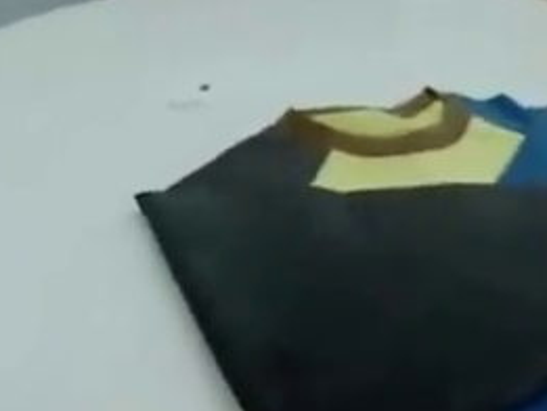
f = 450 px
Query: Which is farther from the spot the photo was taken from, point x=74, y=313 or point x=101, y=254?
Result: point x=101, y=254
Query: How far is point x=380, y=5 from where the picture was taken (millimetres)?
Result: 603
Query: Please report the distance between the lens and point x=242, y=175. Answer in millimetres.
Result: 230
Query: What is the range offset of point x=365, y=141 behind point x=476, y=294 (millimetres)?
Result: 93
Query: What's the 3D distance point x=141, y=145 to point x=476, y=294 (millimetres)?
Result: 207
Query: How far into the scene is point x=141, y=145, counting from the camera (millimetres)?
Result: 268
